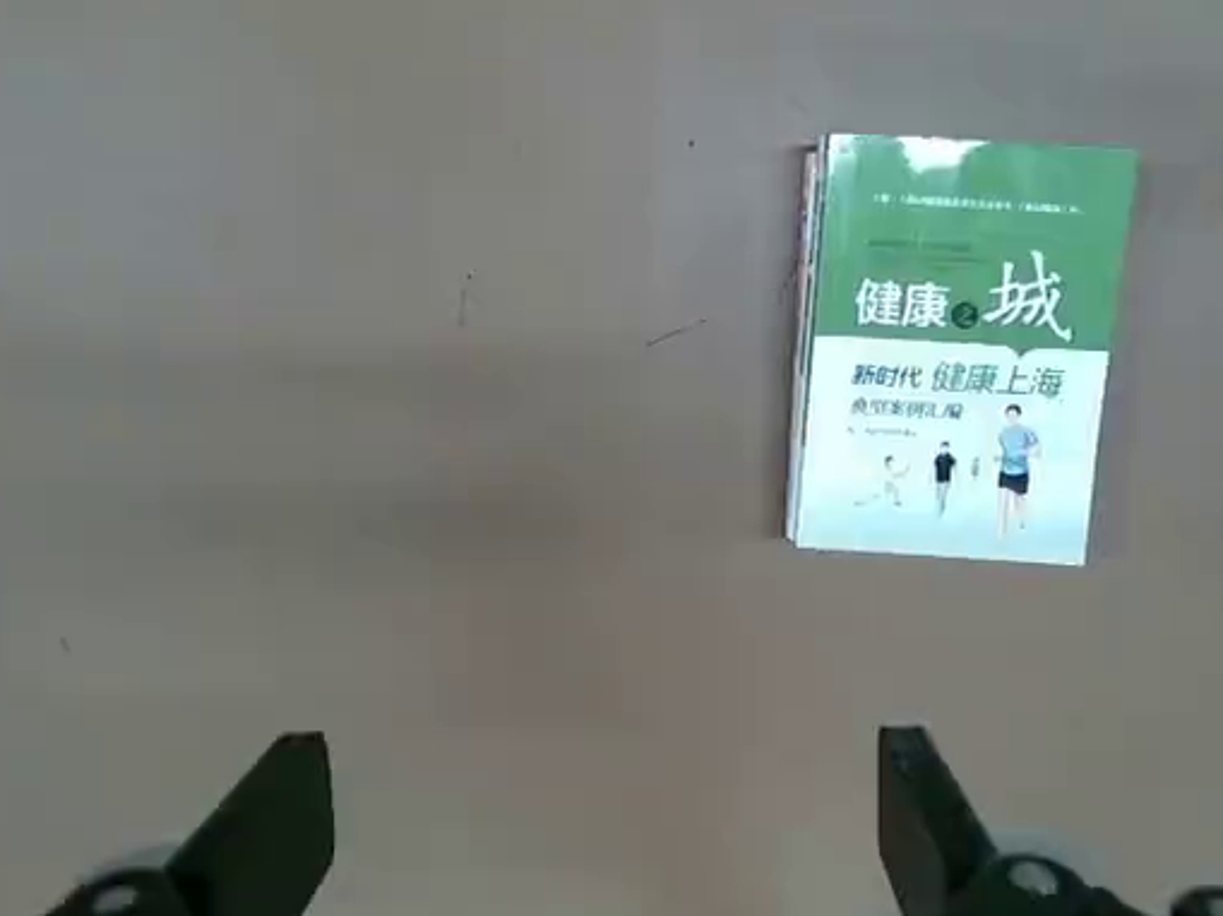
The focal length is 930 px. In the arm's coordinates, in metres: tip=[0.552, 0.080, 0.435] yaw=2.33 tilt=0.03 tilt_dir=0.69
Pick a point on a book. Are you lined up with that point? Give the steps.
Book: at (957, 258)
Going straight down, the gripper lands at: (654, 393)
Error right in the picture ≈ 0.173 m
Error up in the picture ≈ 0.080 m
Picture right, in the arm's axes = (cos(yaw), sin(yaw)) = (cos(2.33), sin(2.33)) = (-0.688, 0.725)
Picture up, in the arm's axes = (-sin(yaw), cos(yaw)) = (-0.725, -0.688)
Move = error right × picture right + error up × picture up = 0.173 × (-0.688, 0.725) + 0.080 × (-0.725, -0.688) = (-0.177, 0.070) m
Goal = tip + move = (0.552, 0.080) + (-0.177, 0.070) = (0.375, 0.150) m
Length of the move = √((-0.177)² + 0.070²) = 0.190 m
Lined up (within 0.02 m)? 0.190 ≥ 0.02, so no
